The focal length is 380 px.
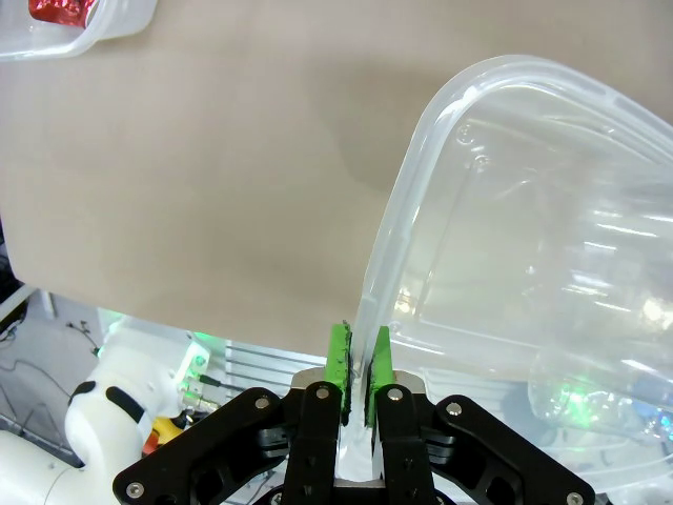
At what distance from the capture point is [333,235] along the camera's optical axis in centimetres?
33.7

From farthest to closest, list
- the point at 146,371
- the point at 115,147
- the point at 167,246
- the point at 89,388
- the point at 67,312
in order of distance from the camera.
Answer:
the point at 67,312, the point at 146,371, the point at 89,388, the point at 167,246, the point at 115,147

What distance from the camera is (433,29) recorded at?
25.5cm

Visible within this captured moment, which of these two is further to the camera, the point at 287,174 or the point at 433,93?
the point at 287,174

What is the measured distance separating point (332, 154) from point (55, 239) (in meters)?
0.332

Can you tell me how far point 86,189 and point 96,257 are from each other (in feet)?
0.255

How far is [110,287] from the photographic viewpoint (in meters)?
0.379

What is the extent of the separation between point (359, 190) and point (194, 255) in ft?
0.558

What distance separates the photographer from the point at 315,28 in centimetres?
26.0

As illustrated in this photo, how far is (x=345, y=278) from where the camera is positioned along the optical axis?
356mm

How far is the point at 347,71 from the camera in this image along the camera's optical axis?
27.5 cm

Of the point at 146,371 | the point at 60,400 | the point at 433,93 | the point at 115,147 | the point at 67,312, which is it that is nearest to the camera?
the point at 433,93

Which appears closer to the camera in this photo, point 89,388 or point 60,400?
point 89,388

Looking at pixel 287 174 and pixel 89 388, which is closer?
pixel 287 174

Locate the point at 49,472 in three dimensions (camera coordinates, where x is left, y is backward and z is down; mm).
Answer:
(305, -274, 228)

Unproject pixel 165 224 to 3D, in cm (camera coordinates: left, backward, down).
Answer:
(16.4, -34.1, -3.2)

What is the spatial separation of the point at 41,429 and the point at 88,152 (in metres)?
3.127

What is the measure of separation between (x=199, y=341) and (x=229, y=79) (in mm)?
416

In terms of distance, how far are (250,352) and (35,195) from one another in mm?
395

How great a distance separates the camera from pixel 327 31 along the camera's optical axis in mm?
261

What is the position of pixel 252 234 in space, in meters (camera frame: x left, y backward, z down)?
(0.076, -0.340, -0.022)

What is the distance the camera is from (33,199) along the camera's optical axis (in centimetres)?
33.5

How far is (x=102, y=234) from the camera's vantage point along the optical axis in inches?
13.76
